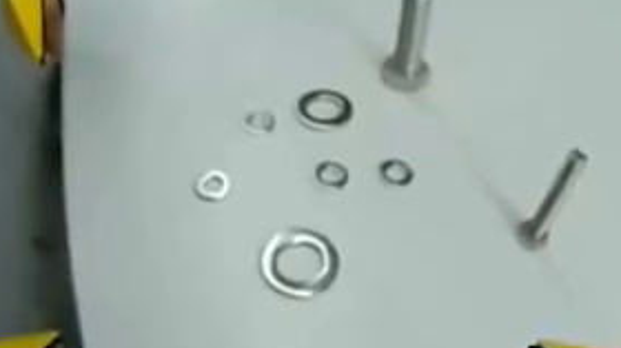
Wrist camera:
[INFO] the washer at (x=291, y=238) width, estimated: 1.4 inches
